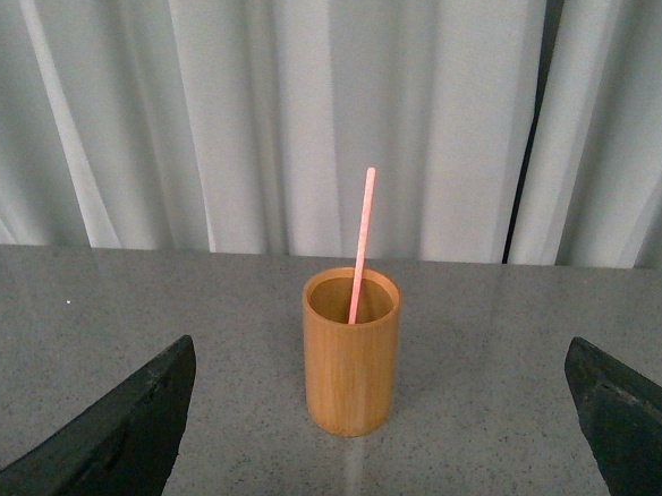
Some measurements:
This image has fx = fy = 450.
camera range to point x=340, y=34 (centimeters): 50.6
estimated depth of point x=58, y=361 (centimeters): 49.1
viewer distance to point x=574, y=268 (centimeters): 64.2
